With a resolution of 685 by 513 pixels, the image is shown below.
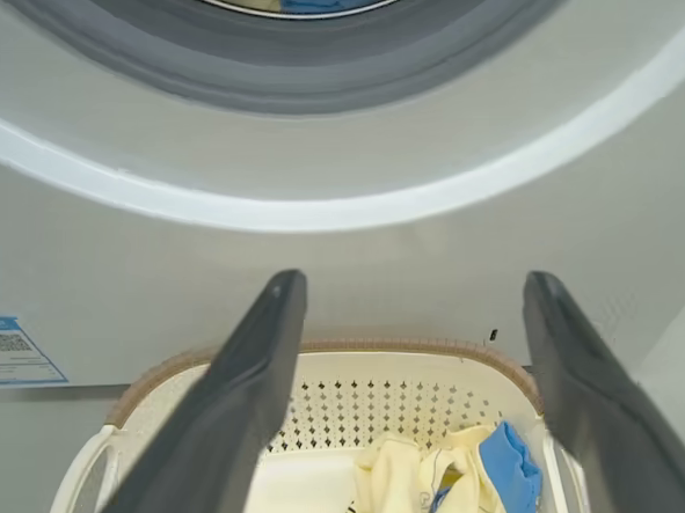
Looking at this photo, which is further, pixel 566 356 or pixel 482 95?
pixel 482 95

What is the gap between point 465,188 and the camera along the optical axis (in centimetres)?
34.9

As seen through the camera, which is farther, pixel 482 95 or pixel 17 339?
pixel 17 339

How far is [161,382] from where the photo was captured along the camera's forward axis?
0.415 meters

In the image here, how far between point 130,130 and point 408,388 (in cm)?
26.9

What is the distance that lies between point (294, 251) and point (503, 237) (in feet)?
0.459

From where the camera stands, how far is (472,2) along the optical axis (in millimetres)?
270

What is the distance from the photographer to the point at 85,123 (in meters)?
0.328

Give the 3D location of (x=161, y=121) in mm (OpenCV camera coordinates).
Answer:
(-101, -77, 329)

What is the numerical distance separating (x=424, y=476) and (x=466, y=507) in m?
0.046

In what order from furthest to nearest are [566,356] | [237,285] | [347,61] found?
[237,285], [347,61], [566,356]

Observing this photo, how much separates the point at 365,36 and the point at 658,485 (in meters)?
0.281

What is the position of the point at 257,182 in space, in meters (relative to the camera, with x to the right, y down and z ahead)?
(-0.052, -0.047, 0.363)

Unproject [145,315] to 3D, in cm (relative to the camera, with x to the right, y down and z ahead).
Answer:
(-14.5, 4.3, 45.4)

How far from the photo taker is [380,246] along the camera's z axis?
0.382 m

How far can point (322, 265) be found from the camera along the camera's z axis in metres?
0.400

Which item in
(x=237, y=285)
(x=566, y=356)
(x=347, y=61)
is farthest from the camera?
(x=237, y=285)

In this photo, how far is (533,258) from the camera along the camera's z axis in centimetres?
39.8

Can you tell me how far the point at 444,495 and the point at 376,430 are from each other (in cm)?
9.2

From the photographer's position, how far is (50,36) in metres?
0.285

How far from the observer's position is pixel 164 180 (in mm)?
361

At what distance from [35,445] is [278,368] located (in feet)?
1.754

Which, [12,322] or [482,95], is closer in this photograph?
[482,95]
